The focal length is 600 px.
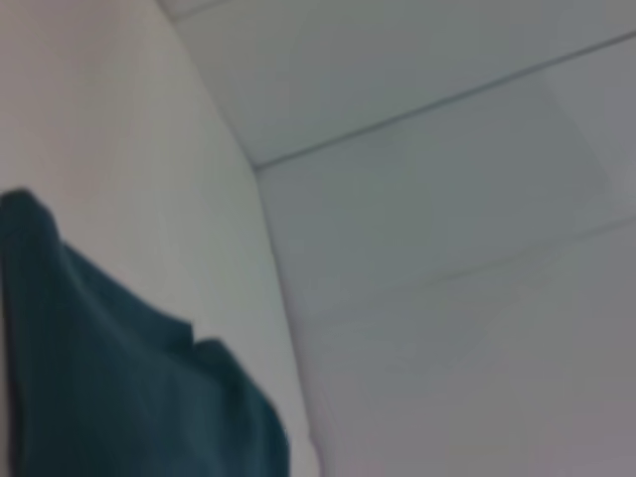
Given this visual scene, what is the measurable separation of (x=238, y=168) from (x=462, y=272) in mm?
430

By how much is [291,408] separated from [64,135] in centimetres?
54.8

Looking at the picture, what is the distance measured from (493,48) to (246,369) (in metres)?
0.77

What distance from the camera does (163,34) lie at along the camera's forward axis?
0.87 metres

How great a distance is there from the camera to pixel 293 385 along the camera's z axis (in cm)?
92.7

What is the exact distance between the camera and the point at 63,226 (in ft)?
1.30

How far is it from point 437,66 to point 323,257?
414 millimetres

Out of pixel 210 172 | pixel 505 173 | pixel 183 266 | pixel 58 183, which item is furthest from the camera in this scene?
pixel 505 173

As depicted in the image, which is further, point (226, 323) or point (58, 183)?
point (226, 323)

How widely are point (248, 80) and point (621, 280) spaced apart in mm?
683

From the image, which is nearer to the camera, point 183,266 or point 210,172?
point 183,266

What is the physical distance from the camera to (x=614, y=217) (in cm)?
98.5

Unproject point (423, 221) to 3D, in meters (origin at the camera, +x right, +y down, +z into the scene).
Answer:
(0.200, -0.038, 1.072)

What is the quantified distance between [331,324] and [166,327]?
0.55 meters

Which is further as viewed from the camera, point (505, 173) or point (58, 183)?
point (505, 173)

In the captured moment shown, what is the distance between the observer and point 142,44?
0.74 metres

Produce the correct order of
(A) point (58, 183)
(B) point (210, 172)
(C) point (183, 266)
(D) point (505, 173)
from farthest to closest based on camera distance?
(D) point (505, 173) > (B) point (210, 172) > (C) point (183, 266) > (A) point (58, 183)

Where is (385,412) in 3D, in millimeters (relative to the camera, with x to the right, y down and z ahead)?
(112, 257, 917)

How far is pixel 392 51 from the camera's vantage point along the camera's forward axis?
1.08 m

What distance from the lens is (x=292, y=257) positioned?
1114mm

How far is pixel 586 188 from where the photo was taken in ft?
3.36

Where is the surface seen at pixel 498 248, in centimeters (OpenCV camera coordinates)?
(31.0, 1.0, 100.6)

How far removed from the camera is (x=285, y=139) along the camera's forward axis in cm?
118.6
